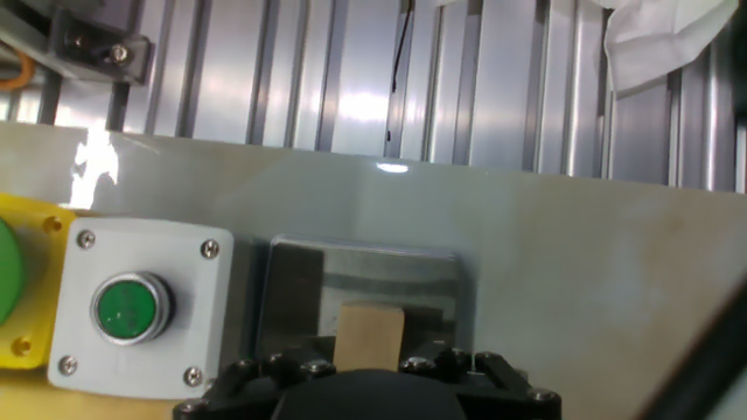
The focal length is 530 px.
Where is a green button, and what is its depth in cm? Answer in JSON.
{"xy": [138, 306], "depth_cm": 20.5}
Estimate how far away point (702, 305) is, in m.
0.290
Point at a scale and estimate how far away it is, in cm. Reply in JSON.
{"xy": [363, 271], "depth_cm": 27.9}
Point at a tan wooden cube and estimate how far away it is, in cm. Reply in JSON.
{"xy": [370, 334], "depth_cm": 24.0}
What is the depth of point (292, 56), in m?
0.311
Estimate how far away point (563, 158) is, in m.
0.303
